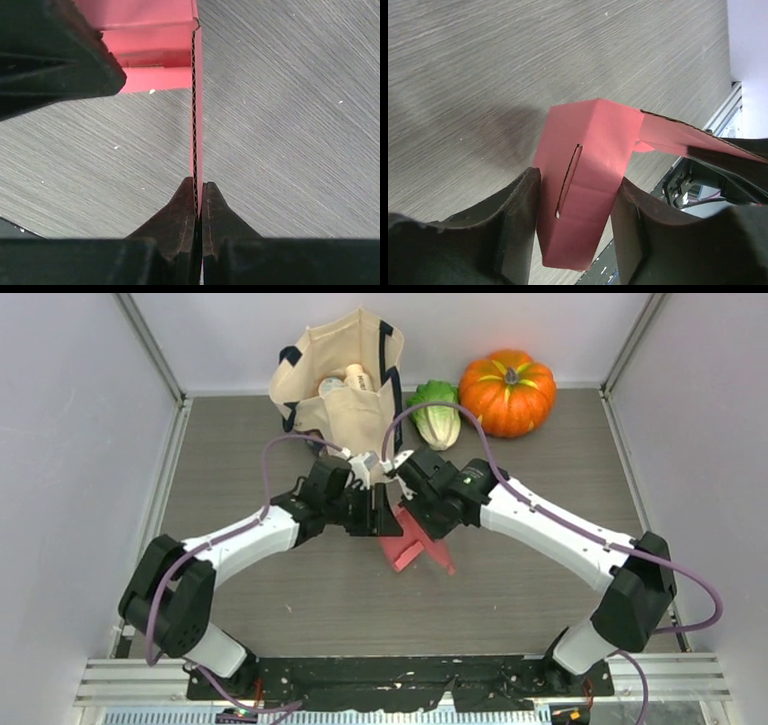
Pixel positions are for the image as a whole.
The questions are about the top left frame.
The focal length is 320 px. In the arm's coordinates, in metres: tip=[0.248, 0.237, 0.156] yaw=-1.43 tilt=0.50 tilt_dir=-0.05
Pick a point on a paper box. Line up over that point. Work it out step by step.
Paper box: at (139, 2)
Going straight down, the gripper lands at: (185, 108)
Gap right in the image ~ -0.021 m
Gap up in the image ~ 0.078 m
Image right, in the arm's axes = (cos(yaw), sin(yaw)) = (cos(-1.43), sin(-1.43)) = (0.140, -0.990)
Image up, in the arm's axes = (-sin(yaw), cos(yaw)) = (0.990, 0.140)
Move = gap right * image right + gap up * image up = -0.021 * (0.140, -0.990) + 0.078 * (0.990, 0.140) = (0.074, 0.032) m
Target = tip + move = (0.248, 0.237) + (0.074, 0.032) = (0.322, 0.269) m
Length of the move = sqrt(0.074**2 + 0.032**2) = 0.081 m
Already lined up (within 0.02 m)? 0.081 >= 0.02, so no
